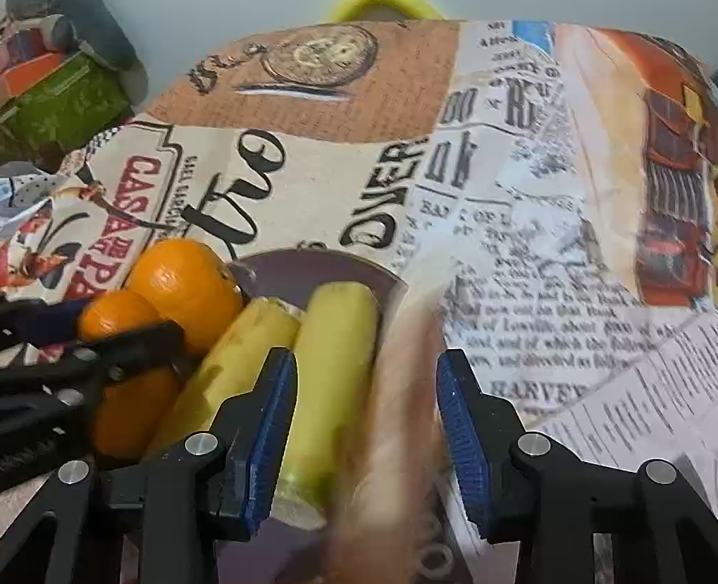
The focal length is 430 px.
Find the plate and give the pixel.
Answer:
[347,273]

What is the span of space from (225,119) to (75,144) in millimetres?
1173

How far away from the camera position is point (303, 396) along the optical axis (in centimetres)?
18.1

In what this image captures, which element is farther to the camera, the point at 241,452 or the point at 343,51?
the point at 343,51

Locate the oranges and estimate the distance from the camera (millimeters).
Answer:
[184, 286], 201 millimeters

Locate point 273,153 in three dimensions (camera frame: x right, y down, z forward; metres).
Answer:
(-0.077, -0.123, 0.372)

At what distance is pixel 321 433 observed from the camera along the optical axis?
0.17 meters

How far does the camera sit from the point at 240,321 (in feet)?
0.69

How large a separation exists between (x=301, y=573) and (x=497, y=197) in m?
0.26

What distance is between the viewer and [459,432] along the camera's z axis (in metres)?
0.09

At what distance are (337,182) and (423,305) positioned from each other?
6.26 inches

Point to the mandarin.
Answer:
(115, 315)

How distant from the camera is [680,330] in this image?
190 millimetres

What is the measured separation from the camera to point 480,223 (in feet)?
0.92

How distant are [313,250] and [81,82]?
145.3 centimetres

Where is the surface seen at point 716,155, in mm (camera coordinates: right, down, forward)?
(319, -113, 275)

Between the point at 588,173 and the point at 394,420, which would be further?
the point at 588,173

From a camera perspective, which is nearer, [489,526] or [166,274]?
[489,526]

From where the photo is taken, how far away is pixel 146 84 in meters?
1.35

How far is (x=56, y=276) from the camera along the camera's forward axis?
11.70 inches
